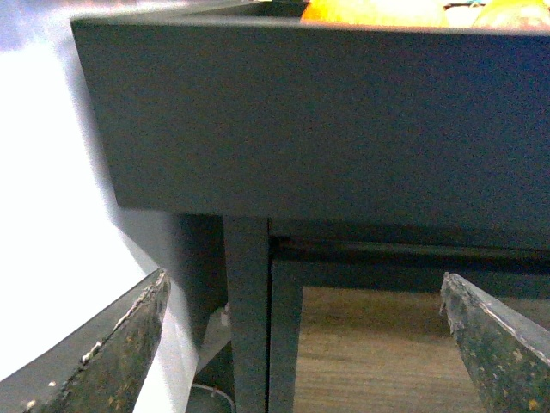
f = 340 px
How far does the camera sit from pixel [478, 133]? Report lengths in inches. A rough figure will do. approximately 6 in
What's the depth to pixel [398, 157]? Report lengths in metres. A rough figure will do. approximately 0.17 m
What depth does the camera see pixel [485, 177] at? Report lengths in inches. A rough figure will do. approximately 7 in
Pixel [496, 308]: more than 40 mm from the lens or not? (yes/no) yes
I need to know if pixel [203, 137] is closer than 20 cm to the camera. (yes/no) yes
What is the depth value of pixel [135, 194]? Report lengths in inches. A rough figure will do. approximately 7 in
